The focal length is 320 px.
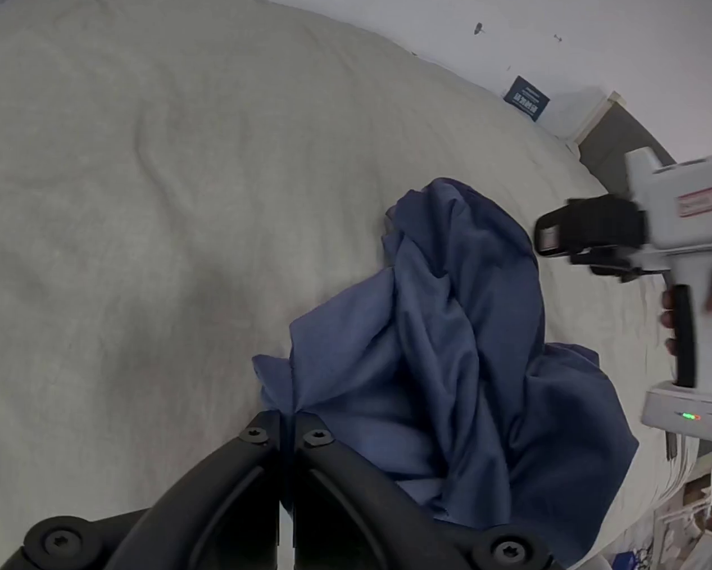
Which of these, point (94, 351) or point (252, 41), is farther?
point (252, 41)

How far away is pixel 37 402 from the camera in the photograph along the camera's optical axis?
9.5 cm

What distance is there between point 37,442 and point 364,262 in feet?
0.76

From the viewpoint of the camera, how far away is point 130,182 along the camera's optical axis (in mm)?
175

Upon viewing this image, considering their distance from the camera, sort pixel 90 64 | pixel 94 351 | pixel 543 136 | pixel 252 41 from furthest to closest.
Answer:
pixel 543 136
pixel 252 41
pixel 90 64
pixel 94 351

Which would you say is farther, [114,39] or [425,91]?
[425,91]

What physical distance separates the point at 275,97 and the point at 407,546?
367mm

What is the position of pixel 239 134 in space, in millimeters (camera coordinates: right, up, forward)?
(-97, 131, 243)

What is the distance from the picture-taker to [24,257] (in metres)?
0.12

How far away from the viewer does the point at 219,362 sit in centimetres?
15.3

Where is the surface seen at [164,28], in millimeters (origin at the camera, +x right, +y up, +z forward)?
(-265, 389, 312)

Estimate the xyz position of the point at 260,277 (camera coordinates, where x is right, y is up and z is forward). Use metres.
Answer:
(-0.058, 0.004, 0.188)

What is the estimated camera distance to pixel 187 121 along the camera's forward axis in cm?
22.6

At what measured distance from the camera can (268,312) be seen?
179 mm

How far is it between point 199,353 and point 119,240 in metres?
0.09

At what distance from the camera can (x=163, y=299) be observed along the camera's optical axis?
15.4 cm

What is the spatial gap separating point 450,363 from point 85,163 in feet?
0.93

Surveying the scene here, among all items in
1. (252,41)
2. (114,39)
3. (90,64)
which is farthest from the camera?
(252,41)

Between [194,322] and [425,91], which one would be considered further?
[425,91]

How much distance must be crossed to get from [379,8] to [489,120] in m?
0.52

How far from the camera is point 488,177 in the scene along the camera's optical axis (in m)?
0.42

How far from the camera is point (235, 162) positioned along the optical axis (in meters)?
0.23

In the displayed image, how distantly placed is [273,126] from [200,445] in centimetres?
26.7
